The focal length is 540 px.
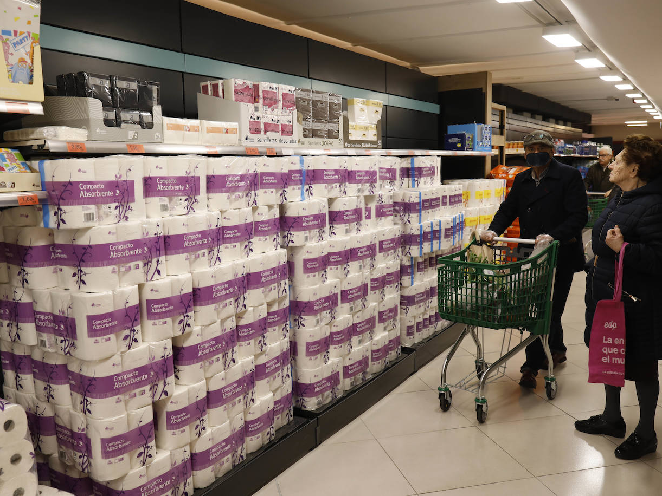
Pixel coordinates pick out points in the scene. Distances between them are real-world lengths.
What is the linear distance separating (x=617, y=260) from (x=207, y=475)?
228cm

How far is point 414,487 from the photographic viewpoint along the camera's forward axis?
276 cm

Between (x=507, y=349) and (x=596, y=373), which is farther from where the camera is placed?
(x=507, y=349)

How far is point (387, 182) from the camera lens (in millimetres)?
3896

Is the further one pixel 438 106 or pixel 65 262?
pixel 438 106

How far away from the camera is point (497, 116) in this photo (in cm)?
784

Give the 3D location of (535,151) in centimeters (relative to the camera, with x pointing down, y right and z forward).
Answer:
(-68, 144, 388)

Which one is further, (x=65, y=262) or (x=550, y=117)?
(x=550, y=117)

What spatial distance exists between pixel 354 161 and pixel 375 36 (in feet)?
8.03

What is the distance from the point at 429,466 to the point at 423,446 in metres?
0.21

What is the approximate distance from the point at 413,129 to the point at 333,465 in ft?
13.7

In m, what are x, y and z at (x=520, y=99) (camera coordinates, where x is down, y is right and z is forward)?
(-2.59, 3.30, 9.59)

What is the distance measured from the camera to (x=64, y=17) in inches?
98.3

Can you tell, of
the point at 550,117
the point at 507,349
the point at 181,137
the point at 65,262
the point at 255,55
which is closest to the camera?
the point at 65,262

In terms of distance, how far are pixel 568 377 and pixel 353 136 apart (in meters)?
2.39

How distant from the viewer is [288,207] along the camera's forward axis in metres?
2.98

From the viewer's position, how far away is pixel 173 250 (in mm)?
2205

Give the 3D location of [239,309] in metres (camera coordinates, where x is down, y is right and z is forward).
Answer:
(0.29, -0.44, 2.59)

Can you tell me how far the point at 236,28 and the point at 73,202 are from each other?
2046 mm

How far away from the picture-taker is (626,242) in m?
2.78

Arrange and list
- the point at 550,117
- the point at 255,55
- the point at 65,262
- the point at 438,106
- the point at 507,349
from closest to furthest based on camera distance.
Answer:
the point at 65,262
the point at 255,55
the point at 507,349
the point at 438,106
the point at 550,117

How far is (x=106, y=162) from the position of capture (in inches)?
76.3

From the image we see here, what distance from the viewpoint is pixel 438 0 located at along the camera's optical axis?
414 cm
